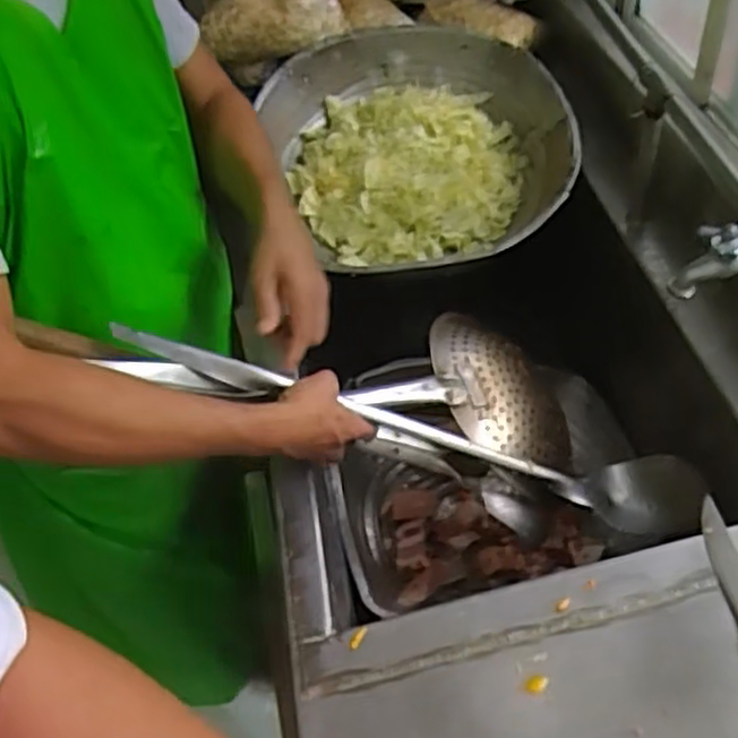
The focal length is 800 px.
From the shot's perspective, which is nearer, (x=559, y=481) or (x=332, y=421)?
(x=332, y=421)

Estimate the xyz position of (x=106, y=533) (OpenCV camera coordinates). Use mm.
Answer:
(-297, 188, 950)

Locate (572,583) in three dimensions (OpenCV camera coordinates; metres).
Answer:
(0.188, 0.198, 0.721)

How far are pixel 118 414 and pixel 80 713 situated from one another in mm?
272

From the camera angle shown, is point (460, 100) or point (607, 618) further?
point (460, 100)

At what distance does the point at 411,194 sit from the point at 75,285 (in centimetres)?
61.4

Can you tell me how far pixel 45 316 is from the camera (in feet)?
2.44

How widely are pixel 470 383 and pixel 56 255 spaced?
444mm

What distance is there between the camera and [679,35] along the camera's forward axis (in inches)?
46.18

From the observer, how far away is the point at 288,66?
1.26m

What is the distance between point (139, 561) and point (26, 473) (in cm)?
17.4

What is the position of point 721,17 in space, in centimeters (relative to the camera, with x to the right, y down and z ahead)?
(50.4, -50.3, 108.5)

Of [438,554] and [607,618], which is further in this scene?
[438,554]

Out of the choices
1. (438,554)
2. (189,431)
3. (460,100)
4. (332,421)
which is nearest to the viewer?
(189,431)

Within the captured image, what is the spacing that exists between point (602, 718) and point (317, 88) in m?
1.03

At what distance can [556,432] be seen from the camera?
915 mm

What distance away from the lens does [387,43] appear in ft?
4.22

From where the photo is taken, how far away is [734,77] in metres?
1.10

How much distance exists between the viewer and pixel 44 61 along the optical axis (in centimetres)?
66.7

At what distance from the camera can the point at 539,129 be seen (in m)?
1.26

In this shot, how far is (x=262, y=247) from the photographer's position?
0.82m

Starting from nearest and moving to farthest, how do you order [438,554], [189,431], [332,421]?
1. [189,431]
2. [332,421]
3. [438,554]

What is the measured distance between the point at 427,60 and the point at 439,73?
0.03m
